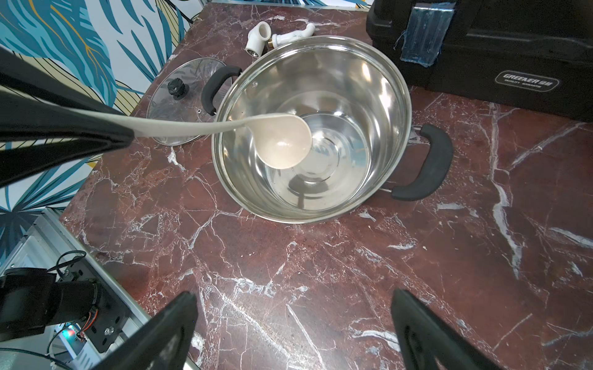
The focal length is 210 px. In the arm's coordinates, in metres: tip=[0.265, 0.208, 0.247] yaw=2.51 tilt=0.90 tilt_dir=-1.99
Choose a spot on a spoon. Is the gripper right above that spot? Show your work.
Spoon: at (281, 131)
Where the gripper would land: (332, 285)
Error right in the picture ~ -0.051 m
Error up in the picture ~ 0.185 m
Picture right, in the arm's axes = (cos(yaw), sin(yaw)) = (cos(2.51), sin(2.51)) = (-0.807, 0.590)
Picture up, in the arm's axes = (-sin(yaw), cos(yaw)) = (-0.590, -0.807)
Move = error right * picture right + error up * picture up = -0.051 * (-0.807, 0.590) + 0.185 * (-0.590, -0.807) = (-0.068, -0.179) m
Goal = tip + move = (0.265, 0.208) + (-0.068, -0.179) = (0.197, 0.029) m
Distance to move = sqrt((-0.068)**2 + (-0.179)**2) = 0.191 m
Lined up (within 0.02 m)? 0.191 >= 0.02, so no
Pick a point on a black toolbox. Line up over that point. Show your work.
Black toolbox: at (515, 57)
Where the gripper would land: (332, 285)
Error right in the picture ~ 0.242 m
Error up in the picture ~ 0.239 m
Picture right, in the arm's axes = (cos(yaw), sin(yaw)) = (cos(2.51), sin(2.51)) = (-0.807, 0.590)
Picture up, in the arm's axes = (-sin(yaw), cos(yaw)) = (-0.590, -0.807)
Move = error right * picture right + error up * picture up = 0.242 * (-0.807, 0.590) + 0.239 * (-0.590, -0.807) = (-0.336, -0.050) m
Goal = tip + move = (0.265, 0.208) + (-0.336, -0.050) = (-0.071, 0.158) m
Distance to move = sqrt((-0.336)**2 + (-0.050)**2) = 0.340 m
Already lined up (within 0.02 m)? 0.340 >= 0.02, so no
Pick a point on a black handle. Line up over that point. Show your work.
Black handle: at (429, 180)
Where the gripper would land: (332, 285)
Error right in the picture ~ 0.108 m
Error up in the picture ~ 0.091 m
Picture right, in the arm's axes = (cos(yaw), sin(yaw)) = (cos(2.51), sin(2.51)) = (-0.807, 0.590)
Picture up, in the arm's axes = (-sin(yaw), cos(yaw)) = (-0.590, -0.807)
Move = error right * picture right + error up * picture up = 0.108 * (-0.807, 0.590) + 0.091 * (-0.590, -0.807) = (-0.141, -0.010) m
Goal = tip + move = (0.265, 0.208) + (-0.141, -0.010) = (0.124, 0.198) m
Distance to move = sqrt((-0.141)**2 + (-0.010)**2) = 0.141 m
Already lined up (within 0.02 m)? 0.141 >= 0.02, so no
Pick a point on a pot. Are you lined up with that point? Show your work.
Pot: at (326, 79)
Where the gripper would land: (332, 285)
Error right in the picture ~ 0.016 m, ignoring height (the point only appears left of the landing spot because of the viewpoint)
Error up in the picture ~ 0.283 m
Picture right, in the arm's axes = (cos(yaw), sin(yaw)) = (cos(2.51), sin(2.51)) = (-0.807, 0.590)
Picture up, in the arm's axes = (-sin(yaw), cos(yaw)) = (-0.590, -0.807)
Move = error right * picture right + error up * picture up = 0.016 * (-0.807, 0.590) + 0.283 * (-0.590, -0.807) = (-0.180, -0.219) m
Goal = tip + move = (0.265, 0.208) + (-0.180, -0.219) = (0.085, -0.011) m
Distance to move = sqrt((-0.180)**2 + (-0.219)**2) = 0.283 m
Lined up (within 0.02 m)? 0.283 >= 0.02, so no
